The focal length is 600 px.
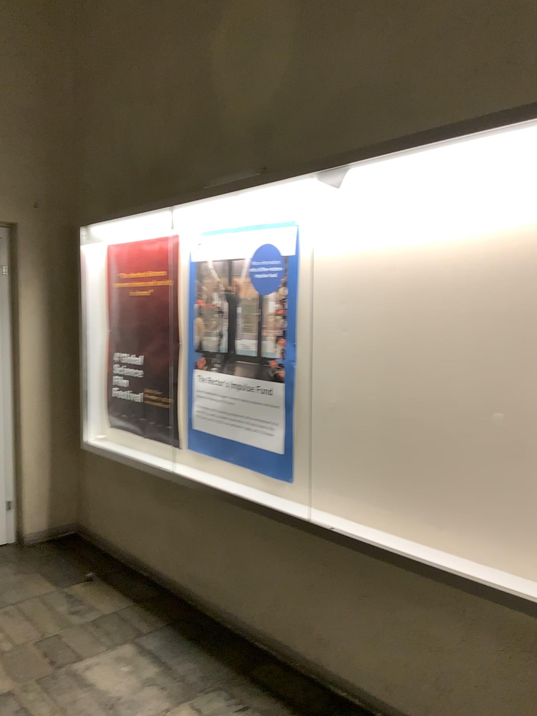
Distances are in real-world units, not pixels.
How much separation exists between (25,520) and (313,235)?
303cm

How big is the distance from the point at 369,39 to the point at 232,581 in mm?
2584

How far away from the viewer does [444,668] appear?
7.03ft

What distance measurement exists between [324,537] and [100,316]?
225cm

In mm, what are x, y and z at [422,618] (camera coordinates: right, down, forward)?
(574, 993, 2205)

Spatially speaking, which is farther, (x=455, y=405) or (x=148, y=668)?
(x=148, y=668)

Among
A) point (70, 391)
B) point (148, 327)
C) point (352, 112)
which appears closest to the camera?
point (352, 112)

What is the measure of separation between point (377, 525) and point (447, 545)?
0.99ft

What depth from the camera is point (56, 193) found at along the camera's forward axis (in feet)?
13.5

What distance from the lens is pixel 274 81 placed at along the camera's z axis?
2715 millimetres

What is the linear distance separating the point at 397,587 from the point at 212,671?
1002 mm

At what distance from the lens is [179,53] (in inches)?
129

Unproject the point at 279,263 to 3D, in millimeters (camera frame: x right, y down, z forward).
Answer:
(55, -389, 2654)

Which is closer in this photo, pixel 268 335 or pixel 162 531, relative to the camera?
pixel 268 335

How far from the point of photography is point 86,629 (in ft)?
9.88

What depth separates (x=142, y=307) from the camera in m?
3.55

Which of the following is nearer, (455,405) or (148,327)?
(455,405)

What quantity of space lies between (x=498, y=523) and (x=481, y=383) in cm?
46

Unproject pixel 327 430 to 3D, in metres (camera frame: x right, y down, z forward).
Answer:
(0.25, 0.34, 2.49)

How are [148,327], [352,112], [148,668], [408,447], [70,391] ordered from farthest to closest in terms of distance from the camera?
[70,391] → [148,327] → [148,668] → [352,112] → [408,447]

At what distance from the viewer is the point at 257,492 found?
2756 millimetres

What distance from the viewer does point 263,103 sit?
277cm

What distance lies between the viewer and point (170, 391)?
133 inches
